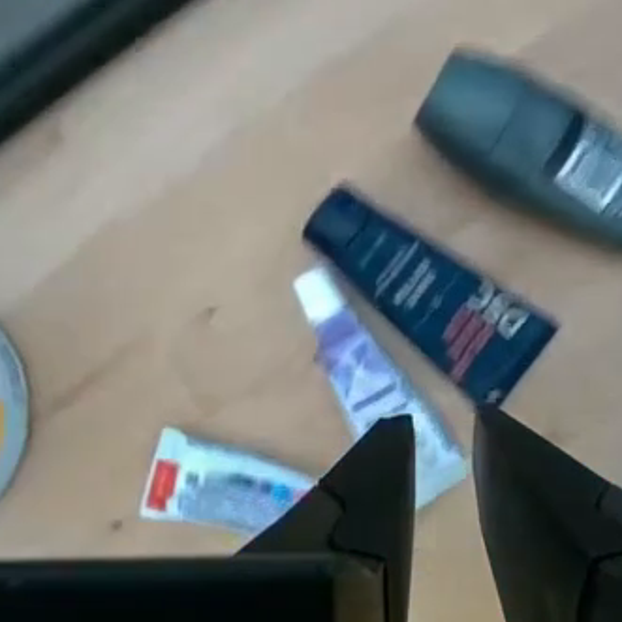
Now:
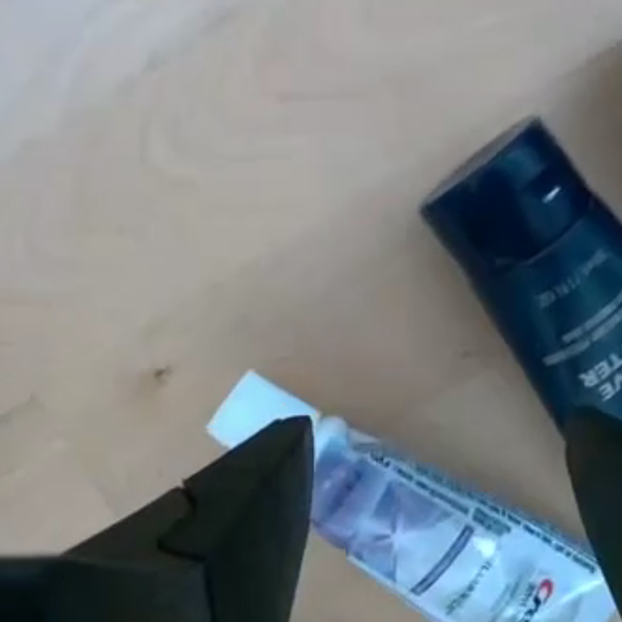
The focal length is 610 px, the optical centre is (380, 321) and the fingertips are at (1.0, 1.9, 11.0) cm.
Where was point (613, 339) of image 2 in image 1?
[402, 276]
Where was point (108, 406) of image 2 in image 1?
[185, 333]
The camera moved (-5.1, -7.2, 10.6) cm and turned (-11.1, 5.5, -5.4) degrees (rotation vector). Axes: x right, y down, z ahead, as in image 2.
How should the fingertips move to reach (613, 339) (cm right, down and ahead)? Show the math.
Match in image 1: (402, 276)
Lens distortion: small
With the camera's turn undone = (402, 276) rotated by (11.1, -5.5, 5.4) degrees = (353, 153)
Parallax in x = 353 - 613 = -260 px
Pixels from centre = 353 - 380 = -27 px
Depth = (focal length * move right - pixels from centre * move ahead) / parallax = (610 * (-5.1) - (-27) * 10.6) / (-260) = (-3111 - (-286.2)) / (-260) = -2824.8 / (-260) = 10.9 cm
Right of the camera = (x - centre x) * depth / focal length = (613 - 380) * 10.9 / 610 = 4.2 cm
Down from the camera = (y - centre y) * depth / focal length = (339 - 321) * 10.9 / 610 = 0.3 cm
From the fingertips = (right, down, depth) - fingertips = (4.2, 0.3, 10.9) - (1.0, 1.9, 11.0) = (3.2, -1.6, -0.1) cm
Would closing now pinch that exact spot? maybe
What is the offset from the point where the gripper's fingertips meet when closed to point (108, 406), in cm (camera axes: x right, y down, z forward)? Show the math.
Match in image 1: (185, 333)
Lens distortion: small
With the camera's turn undone = (185, 333) rotated by (11.1, -5.5, 5.4) degrees = (119, 190)
Parallax in y = 190 - 406 = -216 px
Pixels from centre = 190 - 321 = -131 px
Depth = (focal length * move down - pixels from centre * move ahead) / parallax = (610 * (-7.2) - (-131) * 10.6) / (-216) = (-4392 - (-1388.6)) / (-216) = -3003.4 / (-216) = 13.9 cm
Right of the camera = (x - centre x) * depth / focal length = (108 - 380) * 13.9 / 610 = -6.2 cm
Down from the camera = (y - centre y) * depth / focal length = (406 - 321) * 13.9 / 610 = 1.9 cm
From the fingertips = (right, down, depth) - fingertips = (-6.2, 1.9, 13.9) - (1.0, 1.9, 11.0) = (-7.2, 0.0, 2.9) cm
Would closing now pinch that exact spot? no
